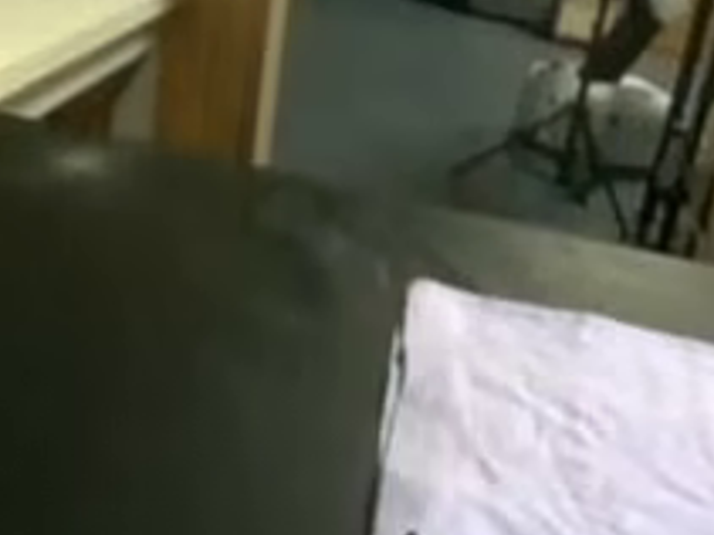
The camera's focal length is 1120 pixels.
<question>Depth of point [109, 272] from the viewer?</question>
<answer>roughly 45.0 cm</answer>
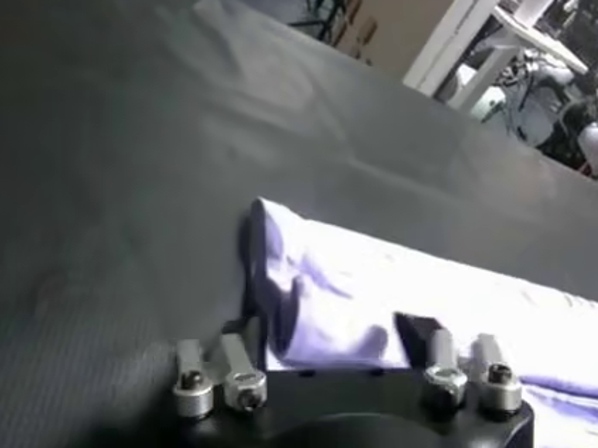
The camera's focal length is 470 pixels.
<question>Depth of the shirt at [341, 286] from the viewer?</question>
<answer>roughly 27.1 cm</answer>
